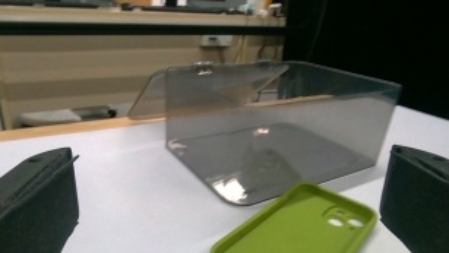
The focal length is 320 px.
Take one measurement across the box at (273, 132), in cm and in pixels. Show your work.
Actual size ~ 25.4 cm
Endpoints: (167, 136), (386, 129)
Size in the image = sqrt((386 - 167)**2 + (136 - 129)**2) = 219 px
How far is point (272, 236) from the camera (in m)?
0.25
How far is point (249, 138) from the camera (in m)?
0.27
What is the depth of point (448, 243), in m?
0.07
